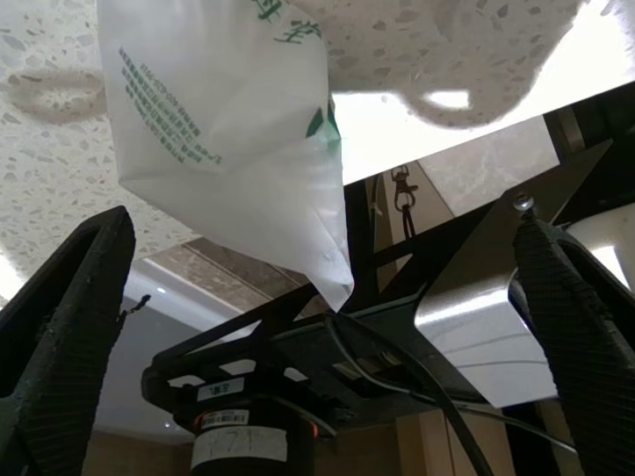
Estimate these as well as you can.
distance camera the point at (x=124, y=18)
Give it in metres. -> 0.107 m
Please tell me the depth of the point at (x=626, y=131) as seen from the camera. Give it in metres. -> 0.296 m
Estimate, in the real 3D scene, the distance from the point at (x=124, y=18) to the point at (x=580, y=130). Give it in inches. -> 10.9 in
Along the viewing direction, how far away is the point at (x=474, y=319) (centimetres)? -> 30.1 cm
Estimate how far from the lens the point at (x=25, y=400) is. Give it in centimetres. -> 7.1 cm
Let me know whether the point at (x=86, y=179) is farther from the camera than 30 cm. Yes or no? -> No
